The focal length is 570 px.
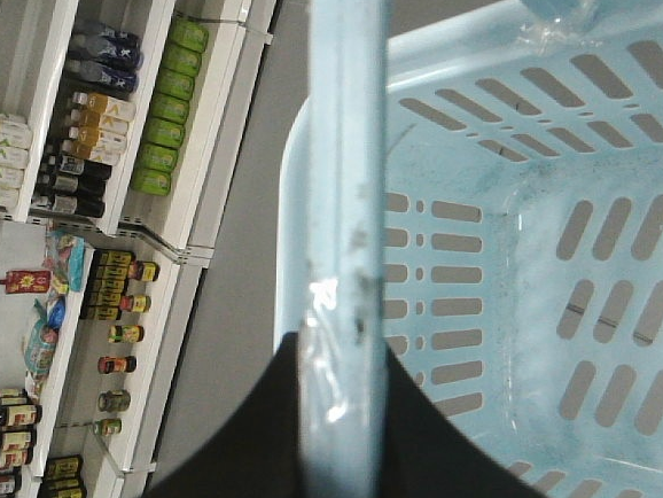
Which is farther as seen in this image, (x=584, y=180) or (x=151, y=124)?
(x=151, y=124)

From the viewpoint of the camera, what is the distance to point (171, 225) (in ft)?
7.278

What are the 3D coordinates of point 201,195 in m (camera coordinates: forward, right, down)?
(2.138, -0.489, -0.201)

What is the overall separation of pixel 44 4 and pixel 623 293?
215.1cm

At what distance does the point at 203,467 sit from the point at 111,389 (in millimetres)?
2544

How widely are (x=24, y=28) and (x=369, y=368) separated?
7.441ft

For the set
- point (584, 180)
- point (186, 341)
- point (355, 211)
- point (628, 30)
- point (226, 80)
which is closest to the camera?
point (355, 211)

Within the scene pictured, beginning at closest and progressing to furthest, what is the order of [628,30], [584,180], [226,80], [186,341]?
[628,30] < [584,180] < [226,80] < [186,341]

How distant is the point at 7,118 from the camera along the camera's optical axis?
182.1 centimetres

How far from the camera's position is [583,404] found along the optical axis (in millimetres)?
282

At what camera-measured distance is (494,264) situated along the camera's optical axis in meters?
0.310

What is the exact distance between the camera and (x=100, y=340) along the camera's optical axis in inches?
95.46

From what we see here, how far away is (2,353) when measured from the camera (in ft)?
7.379

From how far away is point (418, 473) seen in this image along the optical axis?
70mm

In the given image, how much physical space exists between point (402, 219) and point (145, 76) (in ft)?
6.305

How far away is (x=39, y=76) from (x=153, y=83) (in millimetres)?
352

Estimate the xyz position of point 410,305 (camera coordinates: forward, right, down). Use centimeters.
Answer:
(28.0, 3.9, 2.8)

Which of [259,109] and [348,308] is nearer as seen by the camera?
[348,308]

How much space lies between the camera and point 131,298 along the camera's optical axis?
225.4 cm

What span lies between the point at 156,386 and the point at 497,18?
228.6 cm

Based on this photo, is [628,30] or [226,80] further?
[226,80]

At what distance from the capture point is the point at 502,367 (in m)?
0.310

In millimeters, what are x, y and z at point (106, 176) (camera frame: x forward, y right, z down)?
(2061, -814, -264)
